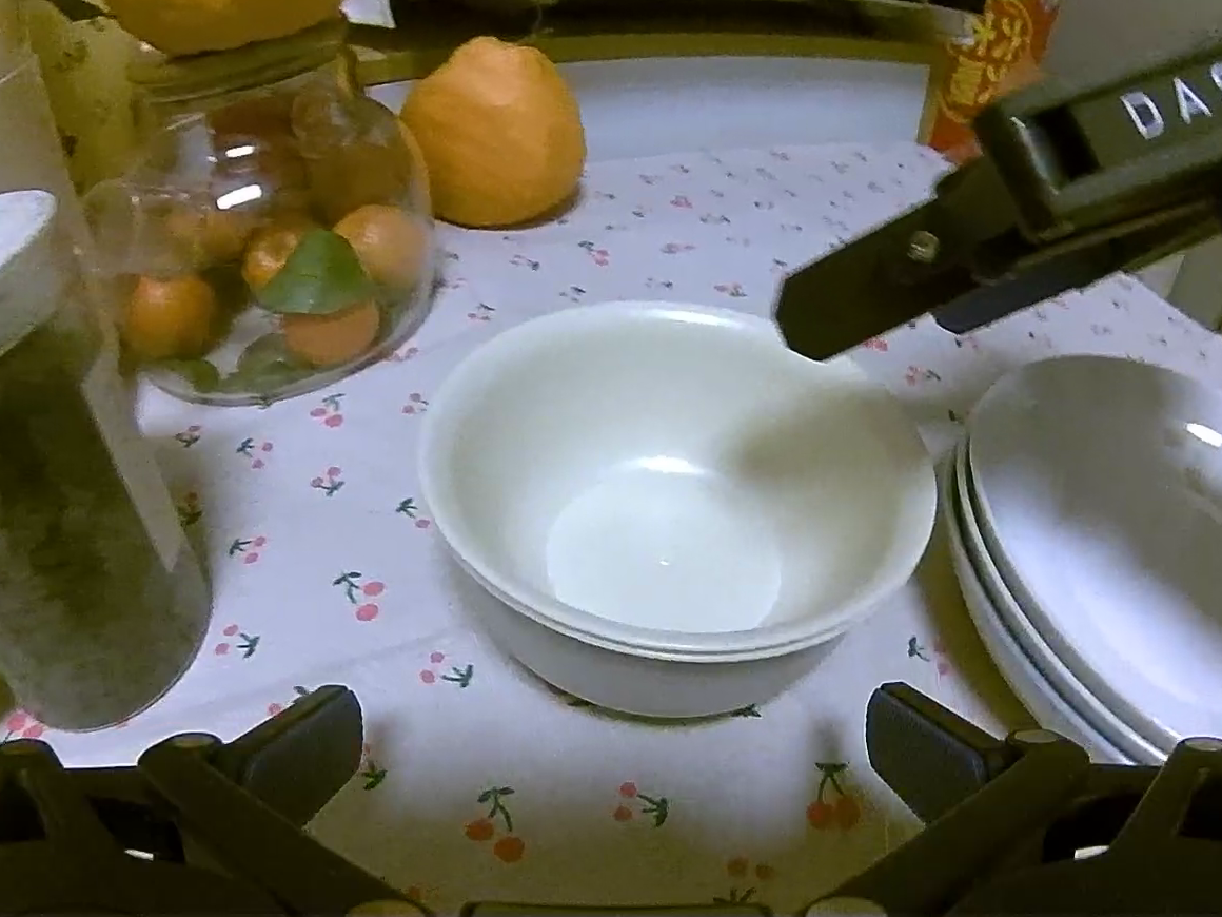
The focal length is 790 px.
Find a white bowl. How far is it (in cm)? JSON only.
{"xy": [658, 484], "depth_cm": 23.1}
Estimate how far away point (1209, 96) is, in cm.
6.6
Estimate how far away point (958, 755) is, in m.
0.099
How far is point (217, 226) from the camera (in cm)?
22.4
